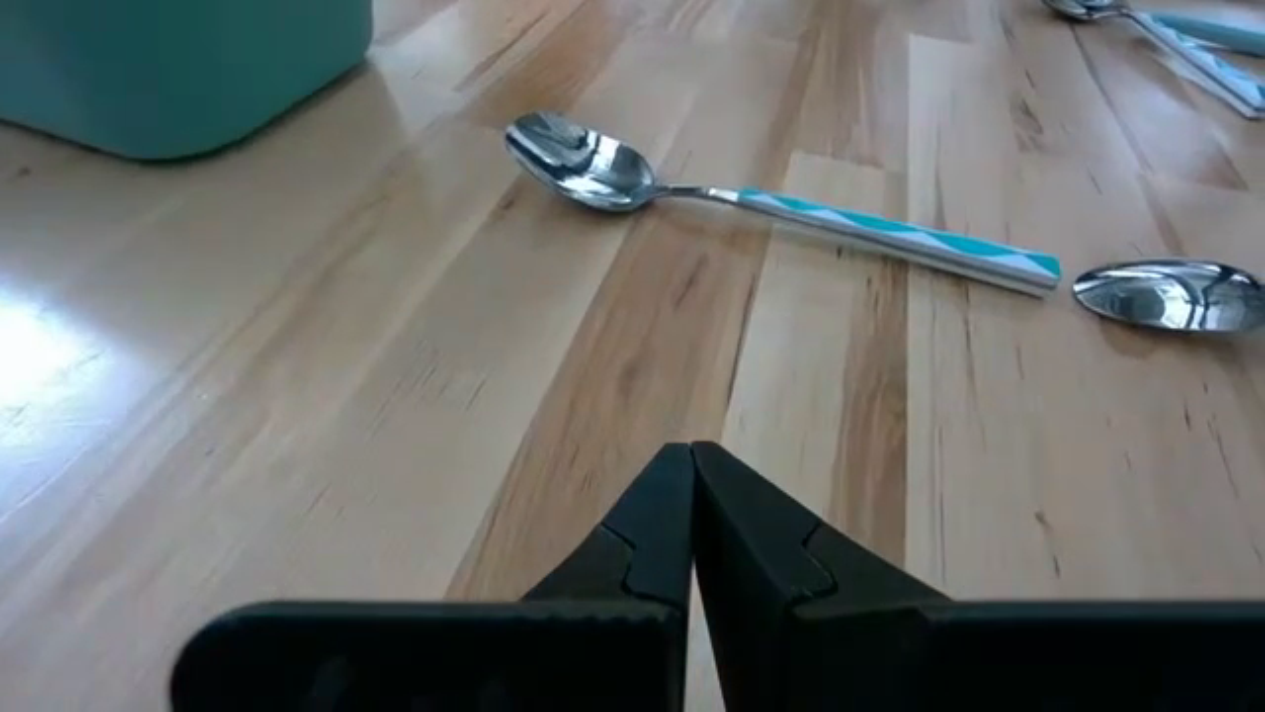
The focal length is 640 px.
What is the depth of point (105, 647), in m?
0.11
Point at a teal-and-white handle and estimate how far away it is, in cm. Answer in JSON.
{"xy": [1003, 266], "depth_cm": 19.4}
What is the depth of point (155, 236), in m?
0.19
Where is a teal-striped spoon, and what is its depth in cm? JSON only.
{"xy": [578, 159], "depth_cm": 20.8}
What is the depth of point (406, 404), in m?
0.15
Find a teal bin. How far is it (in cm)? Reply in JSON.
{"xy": [147, 78], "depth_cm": 18.4}
